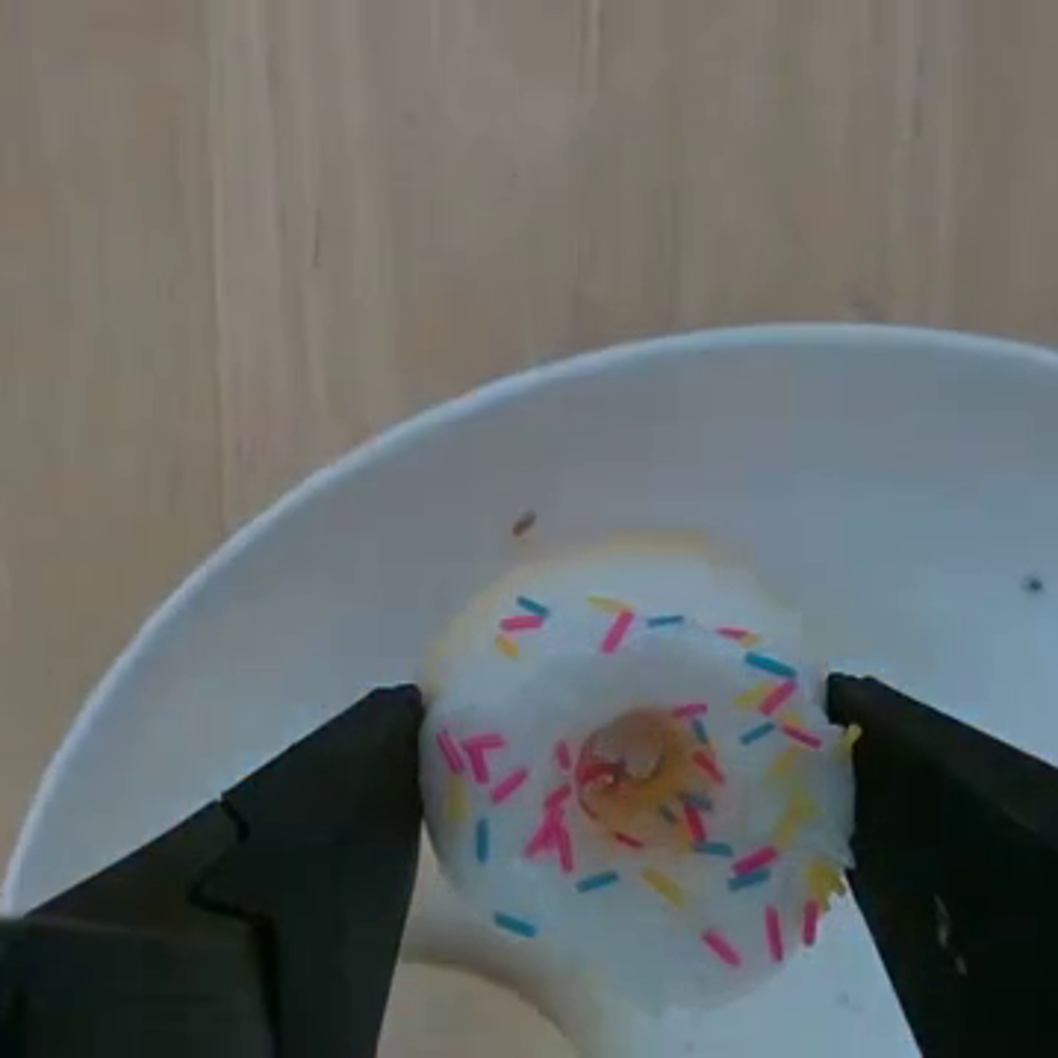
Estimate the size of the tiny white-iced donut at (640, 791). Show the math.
True size ~ 4.6 cm
Edge pixels: (638, 540), (638, 1000)
Apparent size = 1000 - 540 = 460 px
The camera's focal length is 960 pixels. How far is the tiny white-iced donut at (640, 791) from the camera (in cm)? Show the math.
Distance = focal length * true size / apparent size = 960 * 4.6 / 460 = 9.6 cm
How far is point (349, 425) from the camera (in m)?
0.119
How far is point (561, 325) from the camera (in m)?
0.116
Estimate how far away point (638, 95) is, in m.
0.112
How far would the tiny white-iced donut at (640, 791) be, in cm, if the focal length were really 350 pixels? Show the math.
Distance = focal length * true size / apparent size = 350 * 4.6 / 460 = 3.5 cm
